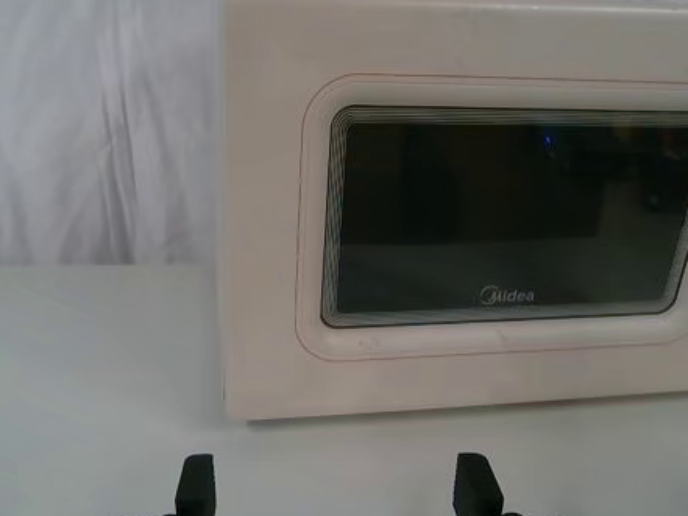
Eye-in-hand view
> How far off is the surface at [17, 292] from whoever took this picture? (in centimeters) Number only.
55.4
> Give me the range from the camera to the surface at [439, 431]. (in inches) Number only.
15.5
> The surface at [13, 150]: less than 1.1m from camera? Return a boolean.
true
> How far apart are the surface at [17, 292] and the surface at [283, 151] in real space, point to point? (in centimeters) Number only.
37.7
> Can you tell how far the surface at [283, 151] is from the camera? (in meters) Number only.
0.308
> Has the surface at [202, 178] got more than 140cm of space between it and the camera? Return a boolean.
false
